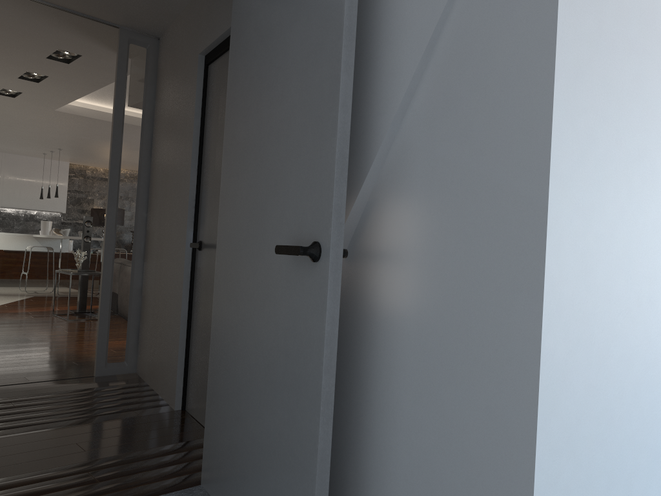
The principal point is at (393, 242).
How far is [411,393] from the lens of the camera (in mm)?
1504

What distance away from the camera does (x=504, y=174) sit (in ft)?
4.19

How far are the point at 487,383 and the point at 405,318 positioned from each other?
341 millimetres

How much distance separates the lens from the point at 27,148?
32.9ft

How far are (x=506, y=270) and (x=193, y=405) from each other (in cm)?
253

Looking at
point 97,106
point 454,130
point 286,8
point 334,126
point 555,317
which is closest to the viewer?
point 555,317

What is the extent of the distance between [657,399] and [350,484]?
91cm

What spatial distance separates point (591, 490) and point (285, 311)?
974 mm

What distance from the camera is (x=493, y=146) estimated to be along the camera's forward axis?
131 centimetres

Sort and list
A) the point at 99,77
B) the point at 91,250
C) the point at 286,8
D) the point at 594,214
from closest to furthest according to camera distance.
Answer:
the point at 594,214 → the point at 286,8 → the point at 99,77 → the point at 91,250

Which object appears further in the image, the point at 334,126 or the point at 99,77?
the point at 99,77

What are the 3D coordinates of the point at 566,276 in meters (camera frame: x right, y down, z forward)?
(0.37, 0.07, 1.21)

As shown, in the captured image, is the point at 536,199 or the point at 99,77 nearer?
the point at 536,199

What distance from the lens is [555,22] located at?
119 centimetres

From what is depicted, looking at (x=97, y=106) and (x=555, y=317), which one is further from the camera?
(x=97, y=106)

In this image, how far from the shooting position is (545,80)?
1.20 m

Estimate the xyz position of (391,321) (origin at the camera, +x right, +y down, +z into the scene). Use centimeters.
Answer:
(0, 22, 160)

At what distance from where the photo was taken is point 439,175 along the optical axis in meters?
1.47

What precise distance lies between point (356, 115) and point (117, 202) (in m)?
3.02

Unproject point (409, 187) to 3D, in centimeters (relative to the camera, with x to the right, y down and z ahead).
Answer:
(5, -15, 157)

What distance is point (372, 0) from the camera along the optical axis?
171 cm

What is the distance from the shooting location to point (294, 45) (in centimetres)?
182

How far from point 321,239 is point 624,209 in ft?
2.59
